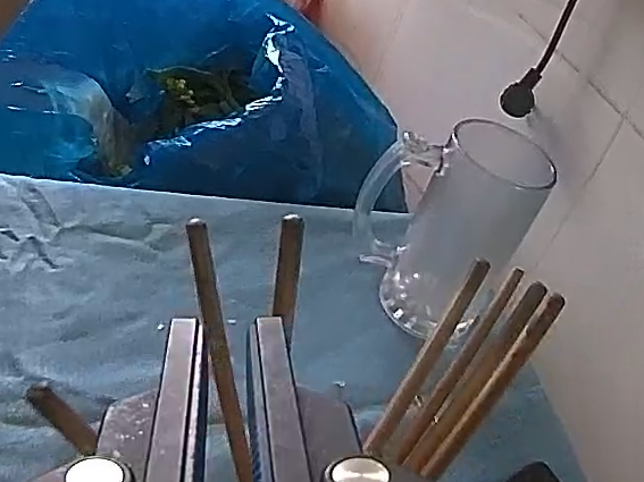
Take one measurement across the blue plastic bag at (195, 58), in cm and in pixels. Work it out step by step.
Actual span ≈ 39.6 cm
Endpoints: (2, 37), (360, 76)
Apparent span = sqrt((360 - 2)^2 + (76 - 37)^2) = 360 px
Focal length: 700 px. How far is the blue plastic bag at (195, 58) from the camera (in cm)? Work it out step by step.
Distance from the camera = focal length * actual span / apparent span = 700 * 39.6 / 360 = 77.0 cm
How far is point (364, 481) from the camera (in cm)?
7.8
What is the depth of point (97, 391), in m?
0.395
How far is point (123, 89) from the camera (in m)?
0.788
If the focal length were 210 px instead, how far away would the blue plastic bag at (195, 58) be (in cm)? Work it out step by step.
Distance from the camera = focal length * actual span / apparent span = 210 * 39.6 / 360 = 23.1 cm
